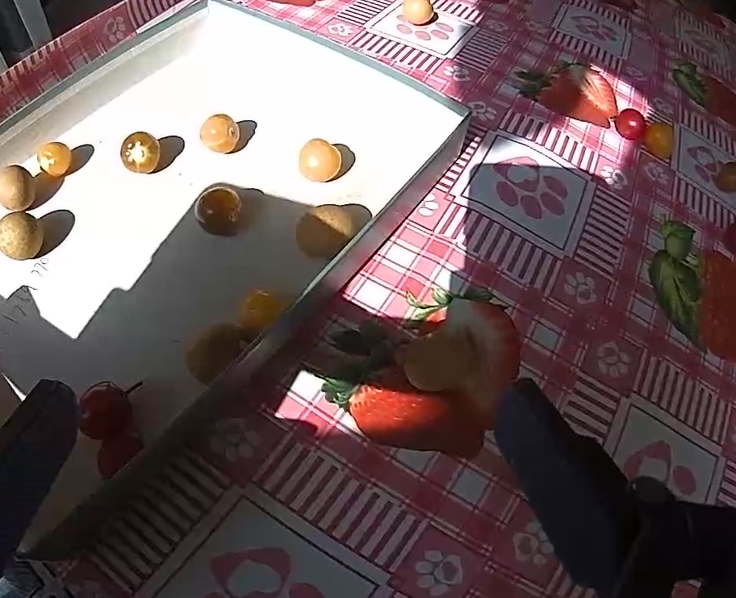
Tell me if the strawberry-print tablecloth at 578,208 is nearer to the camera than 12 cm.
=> No.
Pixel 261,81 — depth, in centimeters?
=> 28.7 cm.
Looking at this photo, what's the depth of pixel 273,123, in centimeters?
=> 26.9 cm.
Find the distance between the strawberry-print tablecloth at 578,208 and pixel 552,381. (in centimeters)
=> 10.7 cm.
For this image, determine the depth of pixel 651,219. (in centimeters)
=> 26.5 cm.
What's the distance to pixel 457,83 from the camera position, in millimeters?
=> 309 mm.
